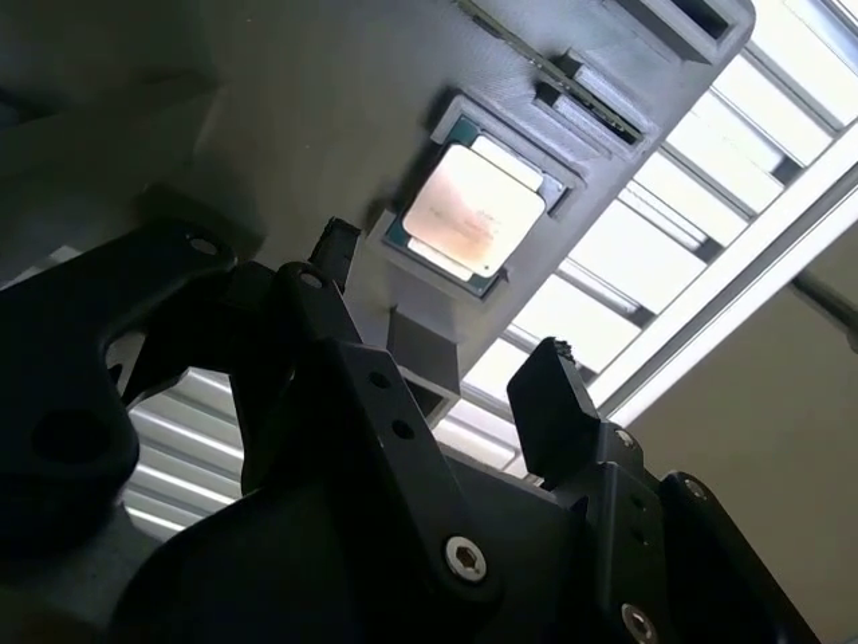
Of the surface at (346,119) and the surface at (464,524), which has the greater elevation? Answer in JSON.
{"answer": "surface at (464,524)"}

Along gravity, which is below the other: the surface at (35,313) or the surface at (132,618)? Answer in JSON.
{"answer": "surface at (35,313)"}

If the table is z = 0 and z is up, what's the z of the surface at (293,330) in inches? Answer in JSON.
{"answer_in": 4.7}

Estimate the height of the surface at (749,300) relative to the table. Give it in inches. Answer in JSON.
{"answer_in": 0.0}

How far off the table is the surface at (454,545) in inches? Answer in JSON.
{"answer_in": 6.4}

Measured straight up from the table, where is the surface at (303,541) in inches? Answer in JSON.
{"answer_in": 6.3}

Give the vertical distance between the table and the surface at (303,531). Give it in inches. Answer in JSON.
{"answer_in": 6.2}

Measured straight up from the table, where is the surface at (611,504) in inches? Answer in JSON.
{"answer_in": 5.7}

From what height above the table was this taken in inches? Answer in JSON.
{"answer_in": 7.9}

